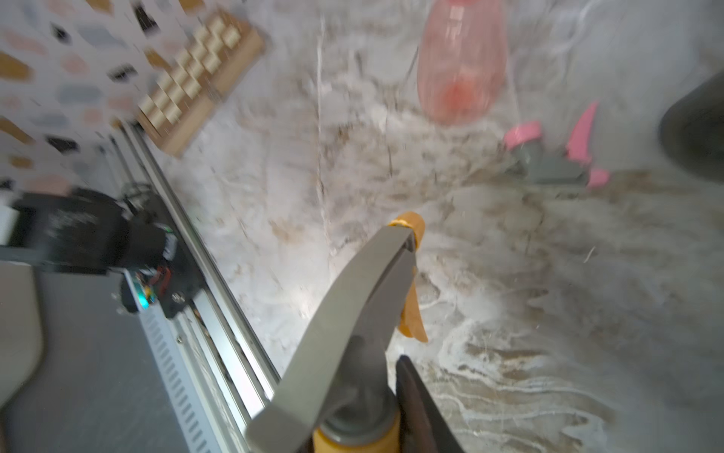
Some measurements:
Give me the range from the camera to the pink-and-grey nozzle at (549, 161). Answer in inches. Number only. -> 9.5
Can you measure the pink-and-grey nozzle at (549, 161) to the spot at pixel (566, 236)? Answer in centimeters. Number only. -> 6.8
